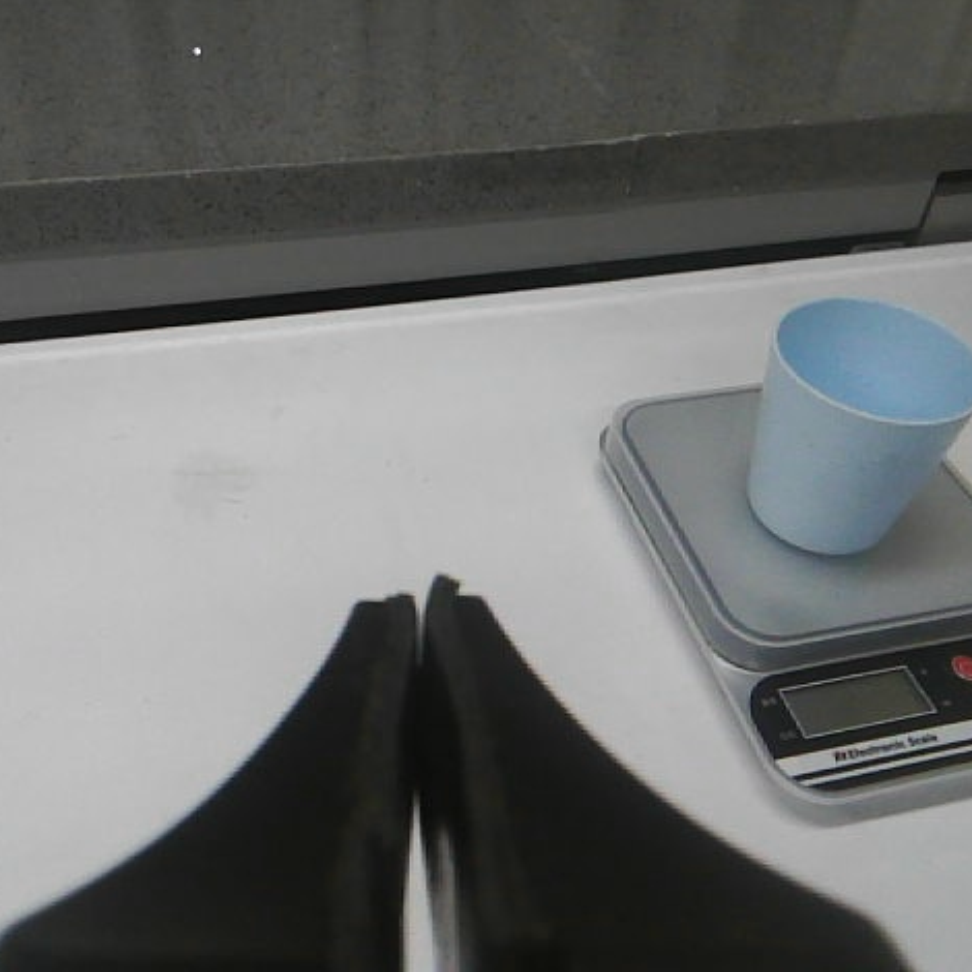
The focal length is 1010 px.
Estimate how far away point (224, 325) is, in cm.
58.7
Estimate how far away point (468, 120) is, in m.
0.579
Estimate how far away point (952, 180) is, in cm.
65.9
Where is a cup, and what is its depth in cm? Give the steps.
Position in the image: (873, 387)
Endpoints: (841, 553), (890, 305)
Size in pixels = √((890 − 841)² + (553 − 305)²) = 253 px
Real size ≈ 9.9 cm
Distance = focal length × real size ÷ size in pixels = 1010 × 9.9 ÷ 253 = 39.5 cm
